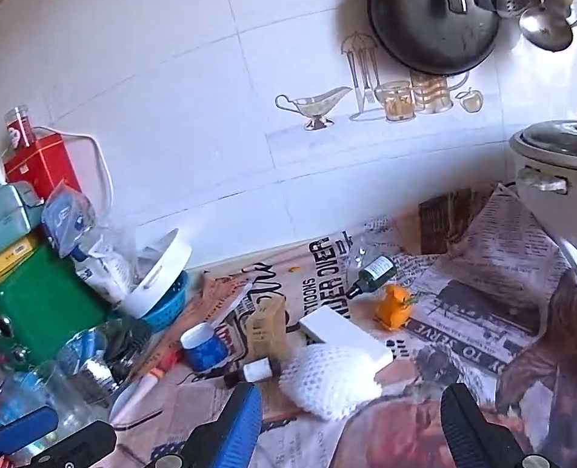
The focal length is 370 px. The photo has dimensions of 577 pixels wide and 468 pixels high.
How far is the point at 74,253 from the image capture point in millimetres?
524

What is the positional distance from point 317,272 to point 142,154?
39.6cm

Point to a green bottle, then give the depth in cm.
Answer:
(371, 273), 54.1 cm

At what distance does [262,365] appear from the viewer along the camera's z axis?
0.440m

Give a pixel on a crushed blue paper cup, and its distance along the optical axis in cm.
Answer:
(204, 346), 49.8 cm

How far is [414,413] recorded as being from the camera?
0.333 meters

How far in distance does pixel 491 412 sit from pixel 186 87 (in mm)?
654

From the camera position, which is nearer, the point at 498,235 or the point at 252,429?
the point at 252,429

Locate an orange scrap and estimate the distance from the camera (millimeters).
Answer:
[394, 307], 460 millimeters

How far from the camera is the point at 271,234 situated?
0.701 meters

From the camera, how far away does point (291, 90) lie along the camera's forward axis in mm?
597

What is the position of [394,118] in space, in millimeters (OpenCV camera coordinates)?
(173, -203, 600)

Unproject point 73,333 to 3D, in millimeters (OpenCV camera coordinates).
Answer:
(-381, 151, 556)

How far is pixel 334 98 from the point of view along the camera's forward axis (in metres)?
0.597

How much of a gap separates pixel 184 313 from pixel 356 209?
36.0cm

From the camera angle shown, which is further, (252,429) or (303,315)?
(303,315)

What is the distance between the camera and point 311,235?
697 mm

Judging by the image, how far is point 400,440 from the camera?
12.19 inches

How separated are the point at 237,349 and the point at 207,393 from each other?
0.087 meters

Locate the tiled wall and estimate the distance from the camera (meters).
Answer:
(308, 20), 0.546 meters

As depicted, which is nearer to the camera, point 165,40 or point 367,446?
point 367,446

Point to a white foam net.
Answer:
[333,381]
